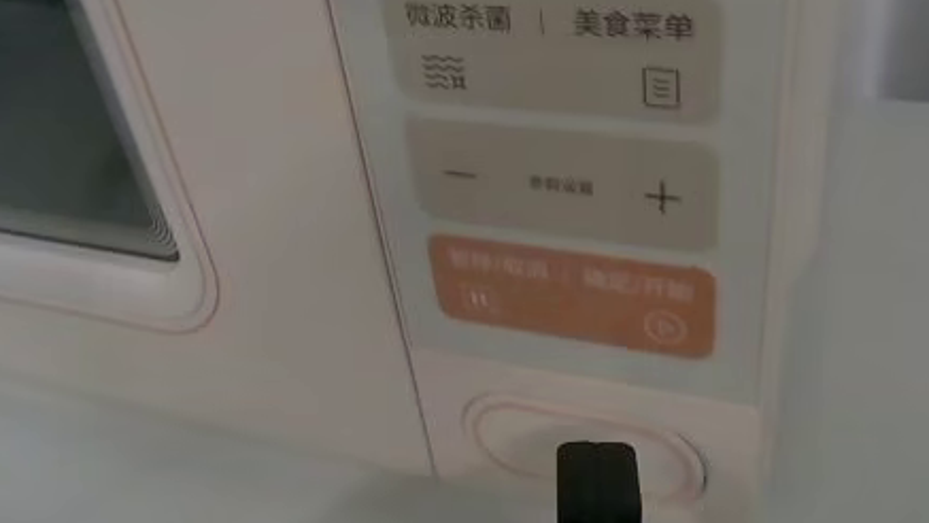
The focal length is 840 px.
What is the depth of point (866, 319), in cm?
27.8
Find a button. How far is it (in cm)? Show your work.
Position in the image: (613, 190)
Edges: (413, 170), (715, 199)
Apparent size = √((715 - 413)² + (199 - 170)²) = 303 px
Actual size ≈ 5.7 cm
Distance from the camera = focal length × actual size / apparent size = 840 × 5.7 / 303 = 15.8 cm
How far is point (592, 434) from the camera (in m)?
0.186
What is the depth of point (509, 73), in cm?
14.2
